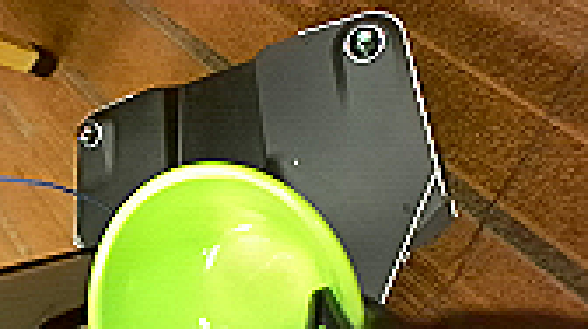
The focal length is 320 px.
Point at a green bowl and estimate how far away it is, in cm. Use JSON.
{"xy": [218, 253], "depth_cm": 16.2}
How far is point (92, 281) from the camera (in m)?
0.135
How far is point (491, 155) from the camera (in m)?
0.617
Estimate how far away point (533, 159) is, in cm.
59.5
